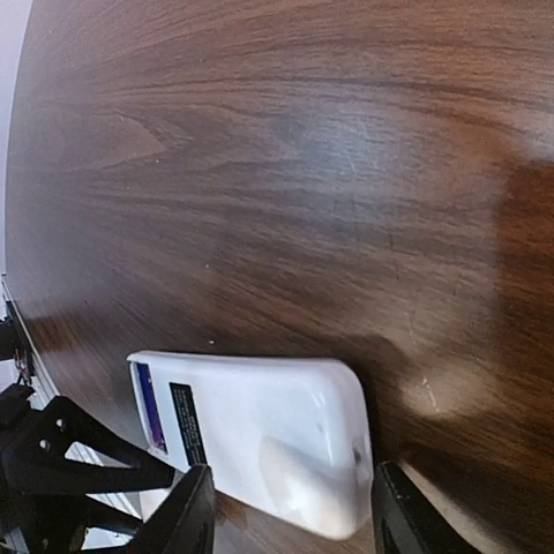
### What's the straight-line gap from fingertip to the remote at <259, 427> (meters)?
0.023 m.

